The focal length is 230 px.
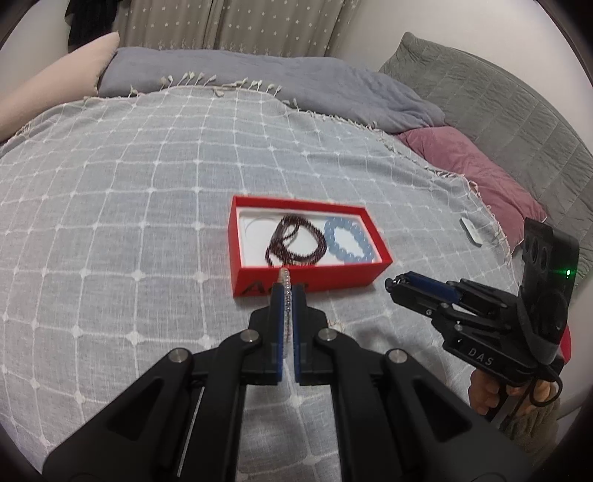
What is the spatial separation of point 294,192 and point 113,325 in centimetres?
31.3

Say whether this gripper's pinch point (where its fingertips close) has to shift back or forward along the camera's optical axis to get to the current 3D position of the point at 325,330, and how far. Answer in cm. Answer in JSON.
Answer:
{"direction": "back", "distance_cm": 5.1}

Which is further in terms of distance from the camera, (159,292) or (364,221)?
(364,221)

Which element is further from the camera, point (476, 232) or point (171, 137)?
point (476, 232)

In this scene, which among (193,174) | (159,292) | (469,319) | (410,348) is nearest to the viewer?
(469,319)

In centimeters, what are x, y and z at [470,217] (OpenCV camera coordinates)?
(56.1, -4.8, 52.8)

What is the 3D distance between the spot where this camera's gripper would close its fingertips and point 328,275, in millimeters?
110

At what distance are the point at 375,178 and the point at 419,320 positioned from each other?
0.327 m

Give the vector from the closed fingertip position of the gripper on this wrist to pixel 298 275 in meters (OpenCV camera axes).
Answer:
(0.012, 0.005, 0.084)

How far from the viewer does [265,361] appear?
71 mm

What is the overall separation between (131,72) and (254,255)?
2.470 feet

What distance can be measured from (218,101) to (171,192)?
0.399m

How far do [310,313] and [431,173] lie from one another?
2.388 ft

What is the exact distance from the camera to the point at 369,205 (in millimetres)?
402

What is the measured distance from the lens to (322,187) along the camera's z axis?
39.7 centimetres

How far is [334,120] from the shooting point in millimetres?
665

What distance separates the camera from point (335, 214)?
29.3 centimetres

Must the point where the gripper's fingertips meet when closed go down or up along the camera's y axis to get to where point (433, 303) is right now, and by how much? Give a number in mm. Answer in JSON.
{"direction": "down", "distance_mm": 20}

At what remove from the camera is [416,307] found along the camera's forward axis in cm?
15.2

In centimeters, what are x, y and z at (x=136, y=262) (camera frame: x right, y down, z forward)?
(-16.7, 3.2, 21.3)

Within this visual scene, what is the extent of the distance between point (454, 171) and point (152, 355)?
92.1 cm

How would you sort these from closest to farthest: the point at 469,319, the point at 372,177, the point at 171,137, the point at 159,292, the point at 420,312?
1. the point at 469,319
2. the point at 420,312
3. the point at 159,292
4. the point at 171,137
5. the point at 372,177

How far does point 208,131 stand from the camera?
0.423 m

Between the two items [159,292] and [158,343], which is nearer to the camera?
[158,343]

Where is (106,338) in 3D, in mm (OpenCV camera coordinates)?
(-173, 101, 150)

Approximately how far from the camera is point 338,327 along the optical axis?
0.771 ft

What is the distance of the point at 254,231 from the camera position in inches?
9.46
